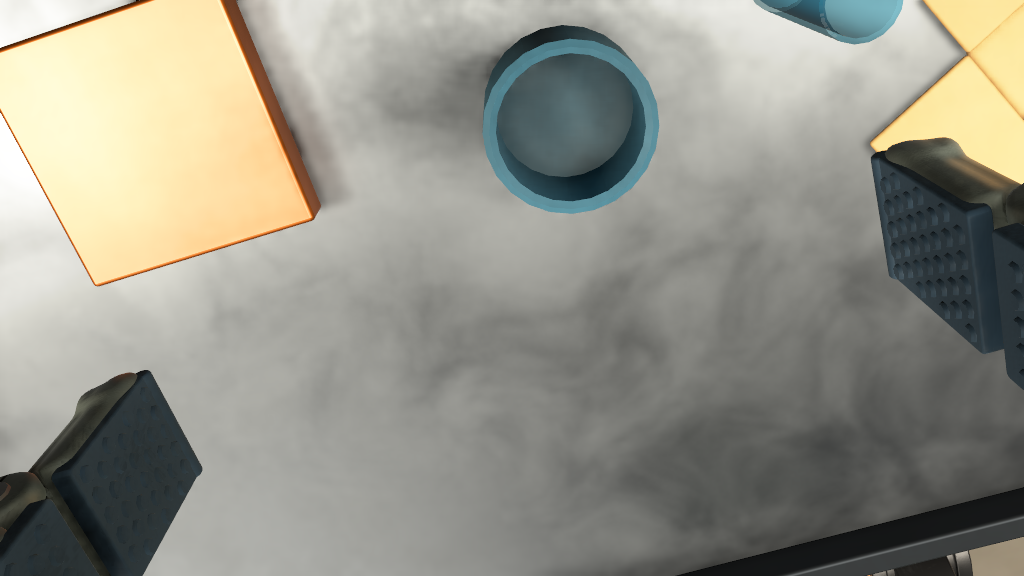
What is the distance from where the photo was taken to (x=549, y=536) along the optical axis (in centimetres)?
45.8

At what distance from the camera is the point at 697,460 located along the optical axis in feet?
1.448

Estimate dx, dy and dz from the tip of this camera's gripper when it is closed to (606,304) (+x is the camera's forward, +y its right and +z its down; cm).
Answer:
(23.7, 4.2, 0.1)

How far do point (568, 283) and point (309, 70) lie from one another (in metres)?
0.142

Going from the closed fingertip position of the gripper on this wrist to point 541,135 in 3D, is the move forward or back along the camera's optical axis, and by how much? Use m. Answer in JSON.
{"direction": "forward", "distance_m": 0.200}

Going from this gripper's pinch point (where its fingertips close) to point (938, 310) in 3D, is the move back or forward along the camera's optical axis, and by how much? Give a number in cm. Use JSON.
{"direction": "back", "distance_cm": 2.3}

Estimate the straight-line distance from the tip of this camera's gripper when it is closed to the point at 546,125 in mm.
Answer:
212

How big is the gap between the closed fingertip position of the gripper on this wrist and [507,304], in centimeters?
23.6

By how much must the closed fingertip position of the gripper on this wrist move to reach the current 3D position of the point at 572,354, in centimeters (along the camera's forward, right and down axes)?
(24.7, 2.8, 2.4)

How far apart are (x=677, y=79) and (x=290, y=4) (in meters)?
0.157

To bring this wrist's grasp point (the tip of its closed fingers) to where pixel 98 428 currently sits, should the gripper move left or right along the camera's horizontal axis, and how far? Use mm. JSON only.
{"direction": "left", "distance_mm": 71}

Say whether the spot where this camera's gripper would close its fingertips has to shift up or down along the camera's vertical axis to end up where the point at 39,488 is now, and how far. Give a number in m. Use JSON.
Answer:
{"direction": "down", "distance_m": 0.025}

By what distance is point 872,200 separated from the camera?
15.34 inches

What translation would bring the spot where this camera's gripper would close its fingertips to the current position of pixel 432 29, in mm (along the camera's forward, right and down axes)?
(188, -32, -109)

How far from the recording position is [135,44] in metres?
0.341

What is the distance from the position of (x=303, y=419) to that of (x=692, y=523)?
20.0 cm

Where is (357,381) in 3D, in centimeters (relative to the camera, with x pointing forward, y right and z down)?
(42.0, -7.2, 4.4)

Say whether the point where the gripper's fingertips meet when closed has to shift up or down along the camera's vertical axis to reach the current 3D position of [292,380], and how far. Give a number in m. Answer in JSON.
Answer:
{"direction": "down", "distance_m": 0.037}

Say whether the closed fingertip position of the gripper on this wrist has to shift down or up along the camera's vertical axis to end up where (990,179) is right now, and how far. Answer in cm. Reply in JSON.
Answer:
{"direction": "up", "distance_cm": 2.3}

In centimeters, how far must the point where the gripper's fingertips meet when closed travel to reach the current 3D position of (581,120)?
21.4
